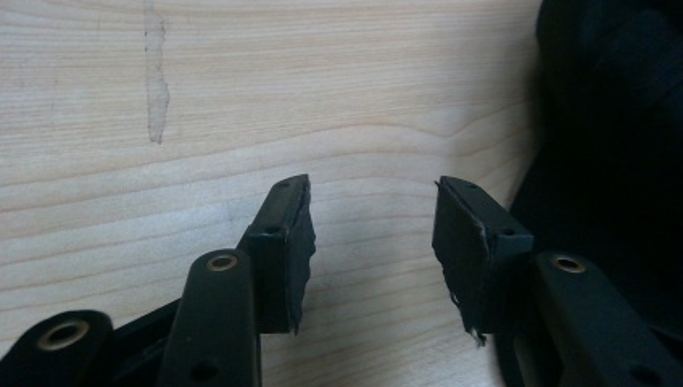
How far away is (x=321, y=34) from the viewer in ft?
0.57

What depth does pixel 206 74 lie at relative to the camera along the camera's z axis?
158mm

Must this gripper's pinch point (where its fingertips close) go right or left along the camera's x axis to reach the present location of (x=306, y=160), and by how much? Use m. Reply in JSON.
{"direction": "left", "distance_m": 0.024}

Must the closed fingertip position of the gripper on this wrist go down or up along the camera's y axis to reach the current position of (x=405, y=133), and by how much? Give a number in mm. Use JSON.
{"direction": "up", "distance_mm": 34}

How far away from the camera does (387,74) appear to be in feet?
0.55

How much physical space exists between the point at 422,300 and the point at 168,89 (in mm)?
137

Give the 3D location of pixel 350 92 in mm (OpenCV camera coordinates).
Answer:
(4, -46, 160)

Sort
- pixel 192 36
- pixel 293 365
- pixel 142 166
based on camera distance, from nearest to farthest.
pixel 293 365, pixel 142 166, pixel 192 36

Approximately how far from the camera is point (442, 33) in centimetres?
18.2

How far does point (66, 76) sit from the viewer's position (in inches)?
5.95

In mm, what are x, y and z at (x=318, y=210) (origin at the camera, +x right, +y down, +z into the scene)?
(-9, 6, 135)

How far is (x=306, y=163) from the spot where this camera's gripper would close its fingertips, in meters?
0.04

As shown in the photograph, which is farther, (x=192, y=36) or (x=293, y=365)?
(x=192, y=36)

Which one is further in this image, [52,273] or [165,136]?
[165,136]

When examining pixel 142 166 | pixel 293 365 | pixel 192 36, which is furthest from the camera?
pixel 192 36

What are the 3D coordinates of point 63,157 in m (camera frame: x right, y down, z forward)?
(-0.109, -0.014, 0.136)

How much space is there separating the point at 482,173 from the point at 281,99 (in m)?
0.09

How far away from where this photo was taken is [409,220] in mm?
137

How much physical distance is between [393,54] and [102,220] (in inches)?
5.72

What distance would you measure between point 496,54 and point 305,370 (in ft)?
0.56

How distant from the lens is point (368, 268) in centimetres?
12.8

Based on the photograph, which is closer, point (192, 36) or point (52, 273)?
point (52, 273)

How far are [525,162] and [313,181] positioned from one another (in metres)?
0.09

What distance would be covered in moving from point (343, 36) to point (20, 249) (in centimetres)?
15.9

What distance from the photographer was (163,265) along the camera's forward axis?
12.2 cm

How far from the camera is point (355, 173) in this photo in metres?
0.14

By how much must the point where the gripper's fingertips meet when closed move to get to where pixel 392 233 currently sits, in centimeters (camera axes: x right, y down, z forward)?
(1.0, 0.8, 2.1)
